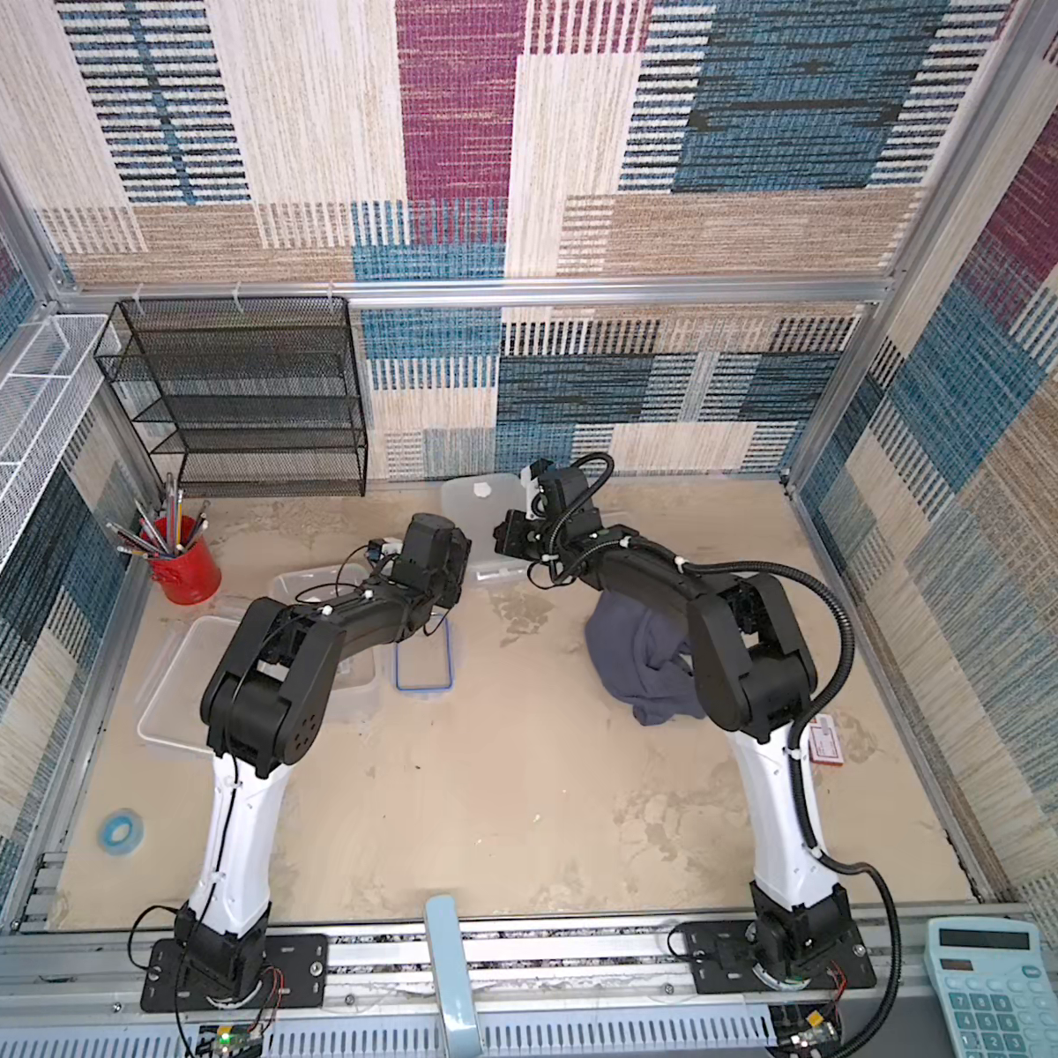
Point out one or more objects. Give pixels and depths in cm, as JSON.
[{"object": "black mesh shelf rack", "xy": [236, 389], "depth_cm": 111.2}, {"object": "red pen cup", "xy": [184, 562], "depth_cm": 101.3}]
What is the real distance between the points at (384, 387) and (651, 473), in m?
0.53
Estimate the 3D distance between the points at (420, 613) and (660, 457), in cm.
65.6
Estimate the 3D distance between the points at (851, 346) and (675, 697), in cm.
62.5
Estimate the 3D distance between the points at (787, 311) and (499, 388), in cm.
45.0
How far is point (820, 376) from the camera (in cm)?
110.3
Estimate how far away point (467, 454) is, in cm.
122.2
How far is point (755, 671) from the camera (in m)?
0.60
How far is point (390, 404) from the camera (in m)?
1.14
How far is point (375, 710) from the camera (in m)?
0.95
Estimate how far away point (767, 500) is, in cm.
122.5
